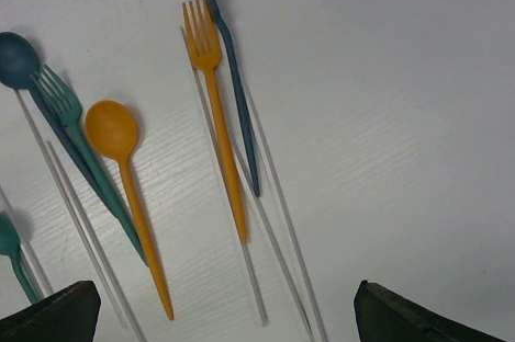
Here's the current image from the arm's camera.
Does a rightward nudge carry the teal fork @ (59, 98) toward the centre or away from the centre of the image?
toward the centre
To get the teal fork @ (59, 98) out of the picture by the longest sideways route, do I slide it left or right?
right
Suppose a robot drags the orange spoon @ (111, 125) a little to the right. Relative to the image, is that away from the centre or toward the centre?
toward the centre
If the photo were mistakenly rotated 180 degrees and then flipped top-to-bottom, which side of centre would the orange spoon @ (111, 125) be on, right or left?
right
